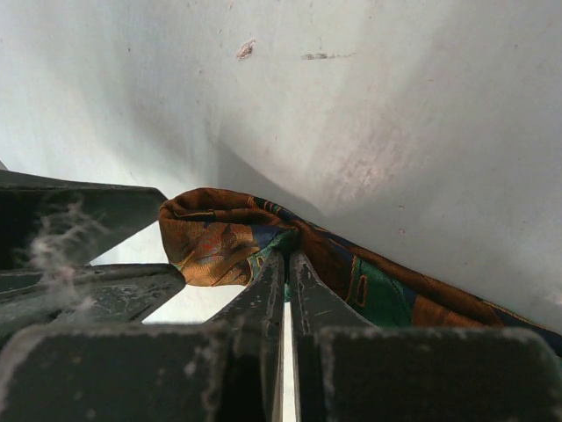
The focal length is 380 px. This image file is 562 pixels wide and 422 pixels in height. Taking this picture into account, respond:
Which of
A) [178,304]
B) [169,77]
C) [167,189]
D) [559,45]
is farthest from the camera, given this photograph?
[178,304]

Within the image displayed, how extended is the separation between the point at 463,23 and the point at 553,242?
0.059 m

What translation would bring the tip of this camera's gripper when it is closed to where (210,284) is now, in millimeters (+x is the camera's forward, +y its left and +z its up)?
(7, 32, -12)

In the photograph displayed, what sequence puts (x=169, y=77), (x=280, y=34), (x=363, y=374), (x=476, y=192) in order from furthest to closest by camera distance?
(x=169, y=77), (x=280, y=34), (x=476, y=192), (x=363, y=374)

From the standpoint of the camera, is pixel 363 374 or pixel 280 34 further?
pixel 280 34

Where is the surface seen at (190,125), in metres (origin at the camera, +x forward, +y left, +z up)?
(0.168, 0.040, 0.038)

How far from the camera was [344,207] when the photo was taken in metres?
0.132

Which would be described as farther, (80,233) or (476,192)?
(80,233)

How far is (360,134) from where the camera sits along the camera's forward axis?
0.383ft

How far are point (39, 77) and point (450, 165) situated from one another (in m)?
0.266

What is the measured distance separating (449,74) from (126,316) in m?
0.134

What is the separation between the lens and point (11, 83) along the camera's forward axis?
286 millimetres

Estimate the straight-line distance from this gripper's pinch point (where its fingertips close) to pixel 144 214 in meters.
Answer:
0.074

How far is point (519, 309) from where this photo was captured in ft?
0.346

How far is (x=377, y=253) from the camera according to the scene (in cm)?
12.9

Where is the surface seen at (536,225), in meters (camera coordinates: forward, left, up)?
(0.095, -0.065, -0.004)

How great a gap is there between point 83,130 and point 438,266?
223 mm

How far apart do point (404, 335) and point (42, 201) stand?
0.543ft

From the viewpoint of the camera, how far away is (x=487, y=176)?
0.320ft

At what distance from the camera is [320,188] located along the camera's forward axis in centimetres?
13.6

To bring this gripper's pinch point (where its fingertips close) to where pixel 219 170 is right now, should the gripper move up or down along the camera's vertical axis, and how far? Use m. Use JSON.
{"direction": "up", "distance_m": 0.036}

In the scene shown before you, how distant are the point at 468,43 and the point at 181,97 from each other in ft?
0.384

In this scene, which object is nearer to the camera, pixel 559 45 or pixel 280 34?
pixel 559 45

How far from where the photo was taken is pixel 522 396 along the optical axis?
0.097 ft

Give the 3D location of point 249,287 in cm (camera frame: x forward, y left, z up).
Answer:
(10.2, 0.8, -2.1)

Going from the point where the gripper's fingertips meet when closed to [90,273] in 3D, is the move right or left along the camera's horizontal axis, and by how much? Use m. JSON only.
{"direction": "left", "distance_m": 0.067}

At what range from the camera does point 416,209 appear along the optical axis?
114 mm
